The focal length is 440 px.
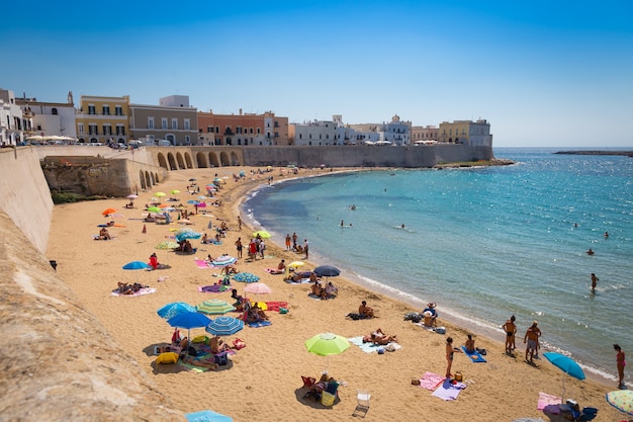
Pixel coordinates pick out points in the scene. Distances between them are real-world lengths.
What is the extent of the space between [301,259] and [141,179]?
70.9 feet

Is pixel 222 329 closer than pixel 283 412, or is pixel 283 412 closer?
pixel 283 412

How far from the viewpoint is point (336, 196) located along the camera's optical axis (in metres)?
50.5

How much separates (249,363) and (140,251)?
12.3 m

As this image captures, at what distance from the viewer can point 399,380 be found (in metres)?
11.4

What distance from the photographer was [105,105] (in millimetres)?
53969

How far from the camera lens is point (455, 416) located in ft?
32.4

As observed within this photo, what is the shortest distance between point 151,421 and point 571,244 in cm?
3127

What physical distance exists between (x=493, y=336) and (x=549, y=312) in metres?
3.76

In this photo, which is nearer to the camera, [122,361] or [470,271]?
[122,361]

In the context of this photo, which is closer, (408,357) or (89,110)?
(408,357)

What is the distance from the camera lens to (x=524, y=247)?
92.3 feet

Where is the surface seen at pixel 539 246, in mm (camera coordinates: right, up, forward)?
(14570, -2313, 28438)

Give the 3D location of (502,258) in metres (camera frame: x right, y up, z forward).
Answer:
(10.69, -2.74, 25.08)

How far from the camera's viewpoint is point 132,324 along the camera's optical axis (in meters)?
13.2

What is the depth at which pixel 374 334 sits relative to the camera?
13.6 m

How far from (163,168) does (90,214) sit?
2296cm

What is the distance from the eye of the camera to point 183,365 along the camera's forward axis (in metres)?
11.0

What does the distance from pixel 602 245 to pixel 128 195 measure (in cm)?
3402

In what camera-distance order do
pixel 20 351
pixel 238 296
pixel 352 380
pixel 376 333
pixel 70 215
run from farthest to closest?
pixel 70 215 → pixel 238 296 → pixel 376 333 → pixel 352 380 → pixel 20 351

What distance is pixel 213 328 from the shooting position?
450 inches

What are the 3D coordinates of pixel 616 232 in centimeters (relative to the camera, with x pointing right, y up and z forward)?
(2351, -167, 3412)

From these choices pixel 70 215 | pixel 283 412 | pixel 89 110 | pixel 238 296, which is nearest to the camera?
pixel 283 412
